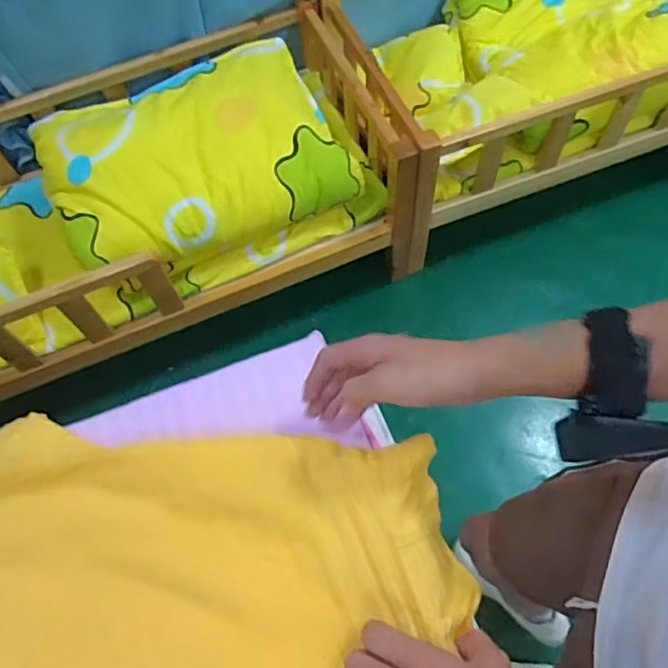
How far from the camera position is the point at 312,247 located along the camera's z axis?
60.56 inches

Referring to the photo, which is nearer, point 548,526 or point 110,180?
point 548,526

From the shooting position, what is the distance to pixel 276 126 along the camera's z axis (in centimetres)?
141.4

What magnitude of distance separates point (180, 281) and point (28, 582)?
3.346 ft

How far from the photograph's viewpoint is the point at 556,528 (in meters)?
0.609

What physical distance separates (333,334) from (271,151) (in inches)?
26.04

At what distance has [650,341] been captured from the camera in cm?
36.1

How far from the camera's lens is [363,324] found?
6.198 ft

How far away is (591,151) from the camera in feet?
5.402

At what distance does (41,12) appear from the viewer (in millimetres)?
1415

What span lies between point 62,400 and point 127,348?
0.388 meters

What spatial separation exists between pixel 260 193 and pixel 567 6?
1.172 m

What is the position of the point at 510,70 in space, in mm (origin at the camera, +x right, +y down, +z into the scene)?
(484, -726, 1555)

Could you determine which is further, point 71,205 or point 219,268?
point 219,268

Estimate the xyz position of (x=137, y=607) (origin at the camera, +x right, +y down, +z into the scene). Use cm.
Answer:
(-16.1, 22.3, 46.1)

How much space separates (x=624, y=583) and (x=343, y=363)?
29.5 centimetres

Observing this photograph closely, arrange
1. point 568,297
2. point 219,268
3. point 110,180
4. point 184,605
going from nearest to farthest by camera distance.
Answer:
point 184,605 → point 110,180 → point 219,268 → point 568,297

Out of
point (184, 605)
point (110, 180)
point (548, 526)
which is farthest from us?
point (110, 180)

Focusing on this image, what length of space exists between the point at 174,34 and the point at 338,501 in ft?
5.401

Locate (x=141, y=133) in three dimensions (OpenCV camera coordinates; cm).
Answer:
(-44.5, -46.4, 130.9)

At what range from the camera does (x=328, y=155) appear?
4.561 ft

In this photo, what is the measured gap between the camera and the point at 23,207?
1749 millimetres

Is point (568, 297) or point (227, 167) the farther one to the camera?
point (568, 297)
